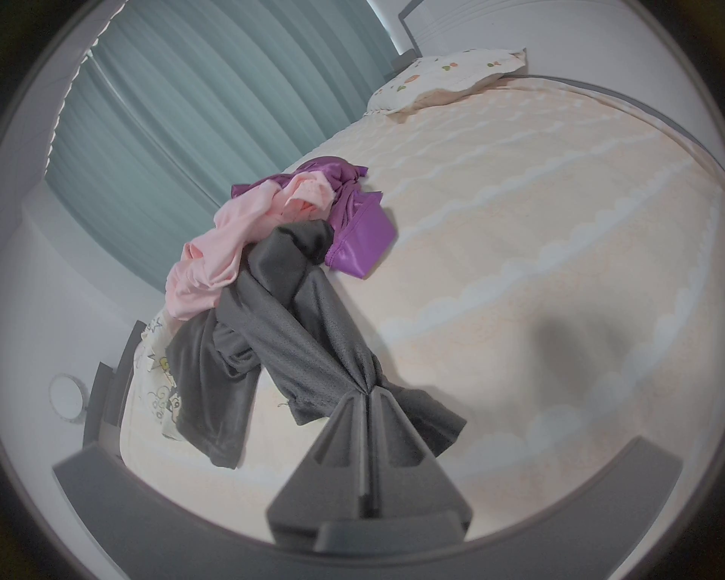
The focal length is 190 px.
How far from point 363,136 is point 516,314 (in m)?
0.60

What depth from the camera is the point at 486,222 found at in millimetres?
119

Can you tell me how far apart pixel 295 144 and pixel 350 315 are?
4.900 feet

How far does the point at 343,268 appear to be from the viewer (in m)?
0.15

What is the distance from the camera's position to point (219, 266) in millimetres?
143

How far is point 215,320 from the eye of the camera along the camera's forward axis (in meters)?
0.17

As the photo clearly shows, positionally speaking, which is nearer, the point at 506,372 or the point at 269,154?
the point at 506,372

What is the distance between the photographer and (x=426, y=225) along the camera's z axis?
0.480 feet

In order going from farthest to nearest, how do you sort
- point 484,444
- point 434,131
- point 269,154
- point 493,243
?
point 269,154
point 434,131
point 493,243
point 484,444

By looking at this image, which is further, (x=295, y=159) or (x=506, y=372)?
(x=295, y=159)

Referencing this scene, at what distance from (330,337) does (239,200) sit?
5.49 inches

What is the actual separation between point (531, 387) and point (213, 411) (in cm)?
22.2

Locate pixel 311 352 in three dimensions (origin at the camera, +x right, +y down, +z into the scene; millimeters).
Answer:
(-28, 35, 104)

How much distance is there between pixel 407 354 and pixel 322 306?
5.9cm

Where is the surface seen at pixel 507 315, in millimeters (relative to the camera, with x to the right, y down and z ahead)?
(74, 13, 84)

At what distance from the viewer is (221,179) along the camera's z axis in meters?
1.17

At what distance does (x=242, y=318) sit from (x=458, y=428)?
0.483 ft

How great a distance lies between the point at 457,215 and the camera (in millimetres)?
136

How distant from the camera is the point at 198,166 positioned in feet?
3.41

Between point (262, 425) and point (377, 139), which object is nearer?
point (262, 425)

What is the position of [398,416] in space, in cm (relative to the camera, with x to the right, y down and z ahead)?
(1.4, 4.6, 6.4)

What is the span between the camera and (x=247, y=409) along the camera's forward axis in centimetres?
13.2

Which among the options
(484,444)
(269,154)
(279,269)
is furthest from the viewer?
(269,154)
